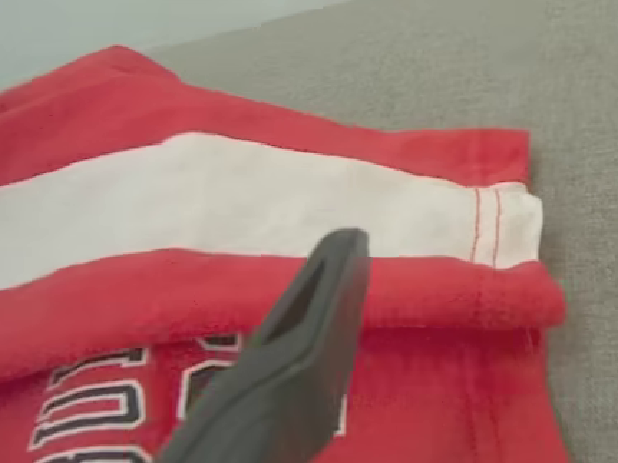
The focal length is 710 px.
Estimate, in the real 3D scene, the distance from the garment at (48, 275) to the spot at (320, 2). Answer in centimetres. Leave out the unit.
44
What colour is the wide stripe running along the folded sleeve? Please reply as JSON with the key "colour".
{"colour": "white"}
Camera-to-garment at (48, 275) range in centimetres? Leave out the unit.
18
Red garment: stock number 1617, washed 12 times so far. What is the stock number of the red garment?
It's 1617.
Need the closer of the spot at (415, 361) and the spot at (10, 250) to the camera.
spot at (415, 361)
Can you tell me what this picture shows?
A dark gripper finger reaches over a red garment with a white stripe and dark, white-outlined lettering, lying on a grey surface.
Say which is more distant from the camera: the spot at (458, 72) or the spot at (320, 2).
spot at (320, 2)
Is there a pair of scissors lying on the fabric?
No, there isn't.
